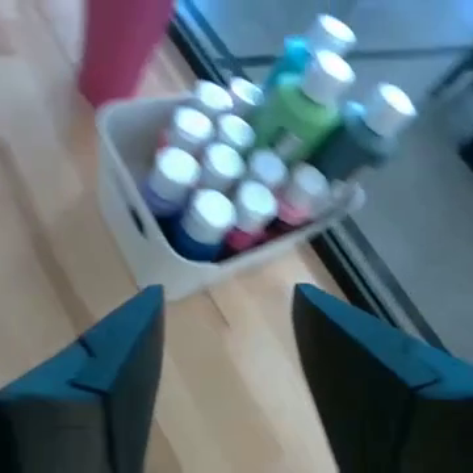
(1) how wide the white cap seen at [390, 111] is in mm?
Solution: 32mm
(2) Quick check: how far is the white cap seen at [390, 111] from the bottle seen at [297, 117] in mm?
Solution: 60mm
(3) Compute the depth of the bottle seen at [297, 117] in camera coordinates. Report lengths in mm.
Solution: 286mm
